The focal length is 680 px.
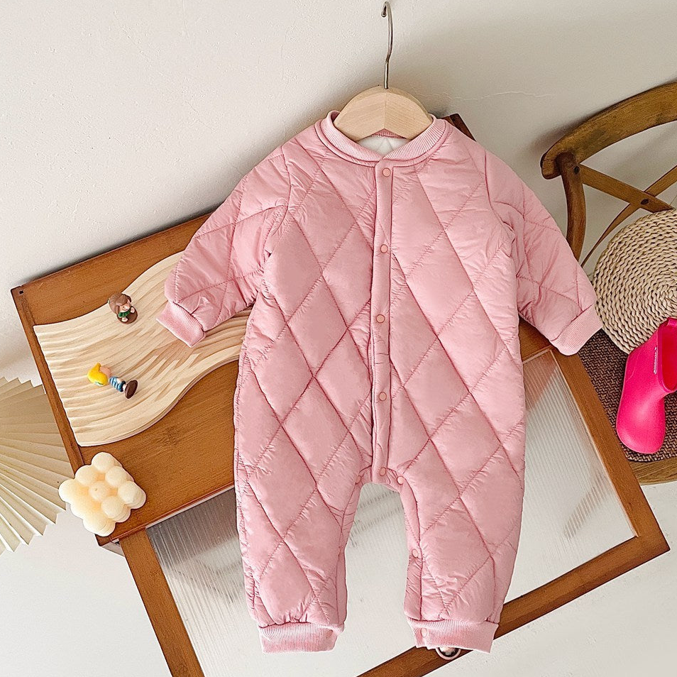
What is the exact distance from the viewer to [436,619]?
0.94m

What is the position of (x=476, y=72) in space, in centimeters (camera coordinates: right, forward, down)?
(22, 108, -43)

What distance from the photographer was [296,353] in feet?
3.10

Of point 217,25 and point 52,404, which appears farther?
point 52,404

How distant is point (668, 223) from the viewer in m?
1.30

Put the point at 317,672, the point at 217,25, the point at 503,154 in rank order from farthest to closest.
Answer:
the point at 503,154 → the point at 317,672 → the point at 217,25

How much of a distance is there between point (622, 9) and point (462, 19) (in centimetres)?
30

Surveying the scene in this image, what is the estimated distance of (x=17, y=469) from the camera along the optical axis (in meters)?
1.13

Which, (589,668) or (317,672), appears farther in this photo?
(589,668)

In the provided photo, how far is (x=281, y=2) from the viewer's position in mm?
839

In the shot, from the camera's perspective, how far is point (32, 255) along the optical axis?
1.05 metres

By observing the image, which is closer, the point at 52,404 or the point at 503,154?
the point at 52,404

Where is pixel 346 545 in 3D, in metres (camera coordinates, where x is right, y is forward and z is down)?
(0.01, 1.03, 0.31)

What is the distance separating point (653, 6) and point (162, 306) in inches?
36.4

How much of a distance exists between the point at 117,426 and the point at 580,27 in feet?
3.10

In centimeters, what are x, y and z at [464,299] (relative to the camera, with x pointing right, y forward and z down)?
(18, 95, -5)

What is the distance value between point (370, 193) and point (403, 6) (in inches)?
9.9

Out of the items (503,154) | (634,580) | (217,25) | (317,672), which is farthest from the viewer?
(634,580)

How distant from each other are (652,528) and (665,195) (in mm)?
1093

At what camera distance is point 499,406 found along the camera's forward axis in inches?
37.6

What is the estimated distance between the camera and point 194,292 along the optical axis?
979mm

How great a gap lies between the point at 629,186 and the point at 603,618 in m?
1.00

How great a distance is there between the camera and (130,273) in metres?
1.08
